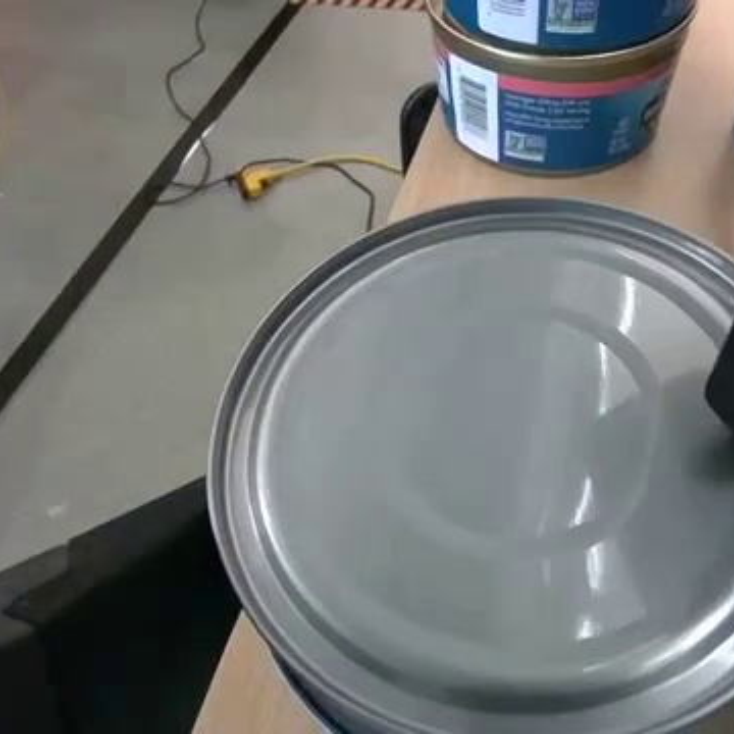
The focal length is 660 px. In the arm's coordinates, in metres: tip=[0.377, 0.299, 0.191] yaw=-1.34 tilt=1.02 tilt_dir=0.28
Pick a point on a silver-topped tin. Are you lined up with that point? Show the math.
Silver-topped tin: at (512, 469)
Going straight down, the gripper lands at: (519, 490)
Error right in the picture ~ -0.001 m
Error up in the picture ~ -0.010 m (as if seen from straight overhead; perspective puts the point's pixel above the landing spot)
Picture right, in the arm's axes = (cos(yaw), sin(yaw)) = (cos(-1.34), sin(-1.34)) = (0.229, -0.973)
Picture up, in the arm's axes = (-sin(yaw), cos(yaw)) = (0.973, 0.229)
Move = error right * picture right + error up * picture up = -0.001 * (0.229, -0.973) + (-0.010) * (0.973, 0.229) = (-0.010, -0.001) m
Goal = tip + move = (0.377, 0.299) + (-0.010, -0.001) = (0.367, 0.298) m
Length of the move = sqrt((-0.010)**2 + (-0.001)**2) = 0.010 m
Lined up (within 0.02 m)? 0.010 < 0.02, so yes
